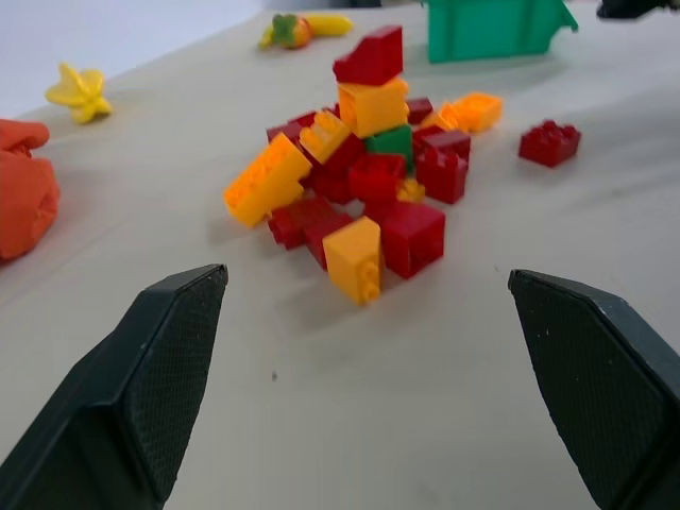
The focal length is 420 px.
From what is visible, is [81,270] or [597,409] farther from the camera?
[81,270]

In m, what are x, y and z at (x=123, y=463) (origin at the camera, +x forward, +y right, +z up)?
(0.060, -0.031, -0.030)

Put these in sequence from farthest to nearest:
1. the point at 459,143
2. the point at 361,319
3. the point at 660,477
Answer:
the point at 459,143
the point at 361,319
the point at 660,477

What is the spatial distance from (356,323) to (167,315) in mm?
160

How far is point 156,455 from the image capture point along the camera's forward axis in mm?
64

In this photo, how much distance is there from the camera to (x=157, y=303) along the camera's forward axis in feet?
0.235

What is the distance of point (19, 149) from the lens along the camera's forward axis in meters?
0.352

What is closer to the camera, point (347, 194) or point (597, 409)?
point (597, 409)

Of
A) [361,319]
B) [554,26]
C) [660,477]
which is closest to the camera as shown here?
[660,477]

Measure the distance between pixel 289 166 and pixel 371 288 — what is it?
110 millimetres

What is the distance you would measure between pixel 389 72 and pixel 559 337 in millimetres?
226

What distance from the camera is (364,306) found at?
22.9cm

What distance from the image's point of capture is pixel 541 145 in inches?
11.79

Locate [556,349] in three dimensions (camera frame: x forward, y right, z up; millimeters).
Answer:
(82, 43, -18)

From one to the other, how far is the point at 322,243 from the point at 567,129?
0.200m

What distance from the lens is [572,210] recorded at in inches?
10.48

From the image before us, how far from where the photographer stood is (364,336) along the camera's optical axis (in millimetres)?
215

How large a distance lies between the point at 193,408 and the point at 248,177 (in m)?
0.227

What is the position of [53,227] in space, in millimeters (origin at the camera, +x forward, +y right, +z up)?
(346, -238, 24)

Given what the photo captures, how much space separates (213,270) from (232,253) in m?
0.192

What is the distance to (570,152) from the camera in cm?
30.2

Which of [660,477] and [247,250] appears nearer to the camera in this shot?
[660,477]

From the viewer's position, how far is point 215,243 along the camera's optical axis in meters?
0.295
